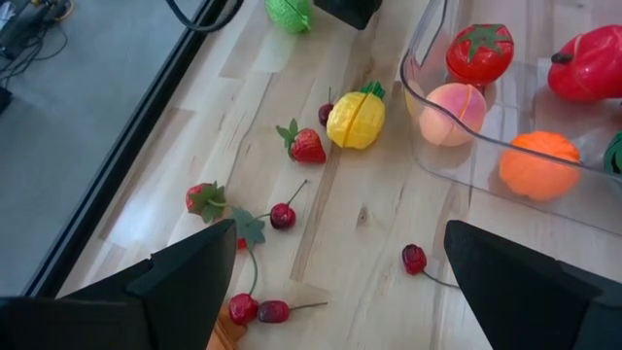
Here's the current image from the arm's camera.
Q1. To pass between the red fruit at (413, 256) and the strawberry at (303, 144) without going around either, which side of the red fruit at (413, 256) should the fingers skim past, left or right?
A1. Left

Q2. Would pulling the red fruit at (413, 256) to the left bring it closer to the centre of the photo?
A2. Yes

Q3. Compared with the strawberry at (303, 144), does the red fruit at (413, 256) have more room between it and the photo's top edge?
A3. Yes

